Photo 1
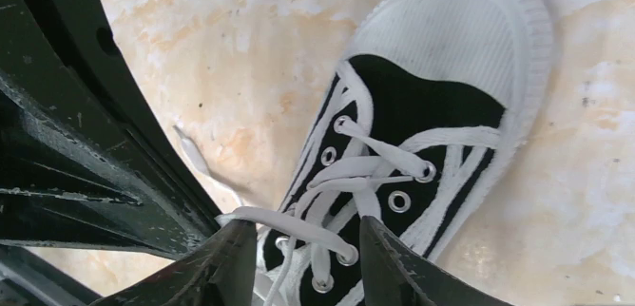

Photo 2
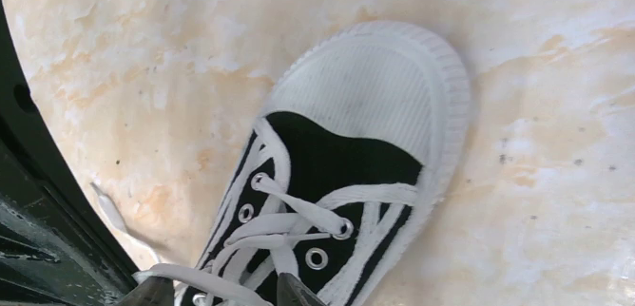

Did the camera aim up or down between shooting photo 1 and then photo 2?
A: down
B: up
B
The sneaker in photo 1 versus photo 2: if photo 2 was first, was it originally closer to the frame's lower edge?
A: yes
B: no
A
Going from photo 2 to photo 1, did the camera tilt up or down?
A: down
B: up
A
